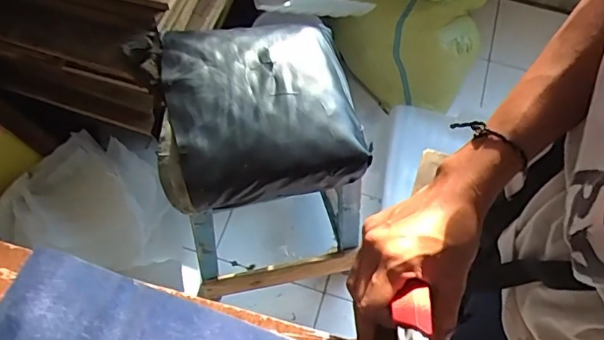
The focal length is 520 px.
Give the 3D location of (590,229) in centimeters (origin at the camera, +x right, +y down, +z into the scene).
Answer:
(17.0, 3.5, 30.7)

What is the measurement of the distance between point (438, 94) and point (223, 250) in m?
0.74

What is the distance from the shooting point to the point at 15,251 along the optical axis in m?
0.43

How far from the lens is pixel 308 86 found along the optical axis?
0.88m

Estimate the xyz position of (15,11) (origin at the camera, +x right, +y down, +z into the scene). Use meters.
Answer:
(-0.519, -0.286, 0.946)

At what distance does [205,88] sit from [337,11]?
0.59m

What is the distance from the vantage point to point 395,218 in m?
0.40

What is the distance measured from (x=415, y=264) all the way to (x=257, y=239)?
94.4 centimetres

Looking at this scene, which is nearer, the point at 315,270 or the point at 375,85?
the point at 315,270

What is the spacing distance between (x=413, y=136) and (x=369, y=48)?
0.27 meters

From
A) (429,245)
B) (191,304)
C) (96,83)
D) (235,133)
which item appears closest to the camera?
(429,245)

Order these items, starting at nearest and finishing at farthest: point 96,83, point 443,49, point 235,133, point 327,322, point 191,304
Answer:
point 191,304, point 235,133, point 96,83, point 327,322, point 443,49

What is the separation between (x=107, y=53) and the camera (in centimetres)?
92.3

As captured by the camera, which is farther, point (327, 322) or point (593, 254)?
point (327, 322)

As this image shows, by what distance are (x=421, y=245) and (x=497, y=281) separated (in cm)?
16.6

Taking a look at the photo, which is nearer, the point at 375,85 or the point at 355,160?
the point at 355,160

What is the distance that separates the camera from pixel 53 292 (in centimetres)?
40.6

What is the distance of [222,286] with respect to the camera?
44.81 inches

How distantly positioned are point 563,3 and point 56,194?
1665mm

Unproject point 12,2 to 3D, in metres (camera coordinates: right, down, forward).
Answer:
(-0.524, -0.303, 0.945)

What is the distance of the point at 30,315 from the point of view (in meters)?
0.40

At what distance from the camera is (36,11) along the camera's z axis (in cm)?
94.7

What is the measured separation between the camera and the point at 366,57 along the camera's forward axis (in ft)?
4.64
